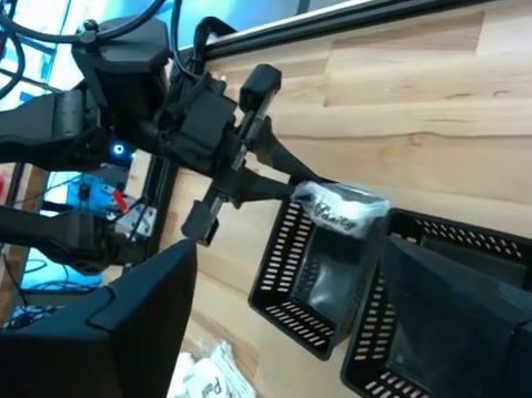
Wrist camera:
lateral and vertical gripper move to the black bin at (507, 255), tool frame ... right: 17.9 cm / down: 8.5 cm
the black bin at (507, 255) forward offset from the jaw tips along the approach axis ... 15.0 cm
